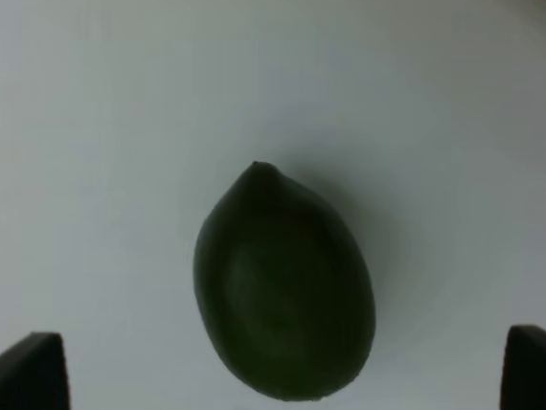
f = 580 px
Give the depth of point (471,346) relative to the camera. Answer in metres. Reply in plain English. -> The depth is 0.227 meters.
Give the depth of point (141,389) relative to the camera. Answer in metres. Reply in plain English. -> The depth is 0.243 meters.
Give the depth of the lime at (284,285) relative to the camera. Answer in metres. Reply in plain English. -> The depth is 0.172 meters.
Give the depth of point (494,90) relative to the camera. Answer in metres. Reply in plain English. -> The depth is 0.212 meters.
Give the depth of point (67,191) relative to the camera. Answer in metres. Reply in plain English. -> The depth is 0.232 meters.
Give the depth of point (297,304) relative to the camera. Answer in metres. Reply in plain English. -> The depth is 0.173 meters.
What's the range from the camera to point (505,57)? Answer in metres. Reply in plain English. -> About 0.210 meters from the camera.
